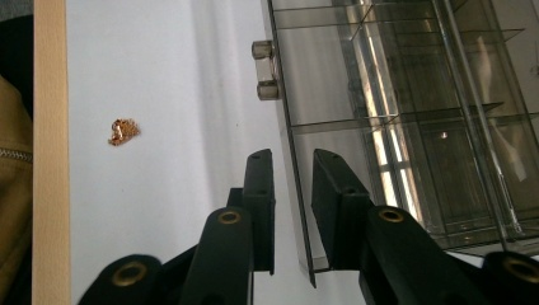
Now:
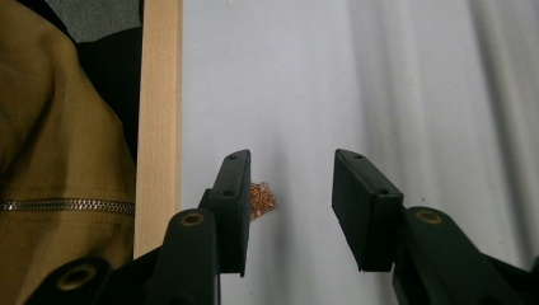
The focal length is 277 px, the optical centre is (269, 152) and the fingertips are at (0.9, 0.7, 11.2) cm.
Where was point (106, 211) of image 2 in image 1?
[7, 157]
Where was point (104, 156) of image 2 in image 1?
[4, 114]
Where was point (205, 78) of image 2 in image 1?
[86, 50]
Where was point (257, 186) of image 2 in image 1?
[125, 120]
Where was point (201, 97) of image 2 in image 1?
[83, 63]
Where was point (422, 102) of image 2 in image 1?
[238, 66]
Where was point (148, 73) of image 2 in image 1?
[40, 47]
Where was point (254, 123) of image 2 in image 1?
[124, 80]
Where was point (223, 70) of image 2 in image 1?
[100, 44]
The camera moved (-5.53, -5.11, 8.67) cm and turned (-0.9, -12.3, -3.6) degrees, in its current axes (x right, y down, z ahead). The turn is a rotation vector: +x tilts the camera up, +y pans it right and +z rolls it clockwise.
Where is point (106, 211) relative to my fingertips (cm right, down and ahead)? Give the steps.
In image 1: (7, 157)
Lens distortion: small
Without the rotation = (7, 157) rotated by (0.9, 12.3, 3.6) degrees = (102, 140)
Disparity in y = 140 − 211 = -71 px
Pixels from centre = 140 − 152 = -12 px
Depth = (focal length × move down − pixels from centre × move ahead) ÷ disparity = (277 × (-5.11) − (-12) × 8.67) ÷ (-71) = (-1415.47 − (-104.04)) ÷ (-71) = -1311.43 ÷ (-71) = 18.5 cm
Right of the camera = (x − centre x) × depth ÷ focal length = (106 − 269) × 18.5 ÷ 277 = -10.9 cm
Down from the camera = (y − centre y) × depth ÷ focal length = (211 − 152) × 18.5 ÷ 277 = 3.9 cm
Offset = (right, down, depth) − fingertips = (-10.9, 3.9, 18.5) − (0.9, 0.7, 11.2) = (-11.8, 3.2, 7.3) cm
Would the fingertips close on that exact spot? no
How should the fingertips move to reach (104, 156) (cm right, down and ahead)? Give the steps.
In image 1: (4, 114)
Lens distortion: small
Without the rotation = (4, 114) rotated by (0.9, 12.3, 3.6) degrees = (102, 103)
Disparity in y = 103 − 156 = -53 px
Pixels from centre = 103 − 152 = -49 px
Depth = (focal length × move down − pixels from centre × move ahead) ÷ disparity = (277 × (-5.11) − (-49) × 8.67) ÷ (-53) = (-1415.47 − (-424.83)) ÷ (-53) = -990.64 ÷ (-53) = 18.7 cm
Right of the camera = (x − centre x) × depth ÷ focal length = (104 − 269) × 18.7 ÷ 277 = -11.1 cm
Down from the camera = (y − centre y) × depth ÷ focal length = (156 − 152) × 18.7 ÷ 277 = 0.3 cm
Offset = (right, down, depth) − fingertips = (-11.1, 0.3, 18.7) − (0.9, 0.7, 11.2) = (-12.0, -0.4, 7.5) cm
Would the fingertips close on that exact spot? no
